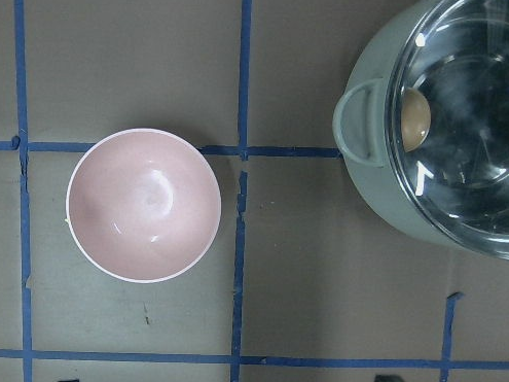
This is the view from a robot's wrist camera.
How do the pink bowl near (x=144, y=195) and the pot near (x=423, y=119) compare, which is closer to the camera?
the pot
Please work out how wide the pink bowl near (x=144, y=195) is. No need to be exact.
around 148 mm
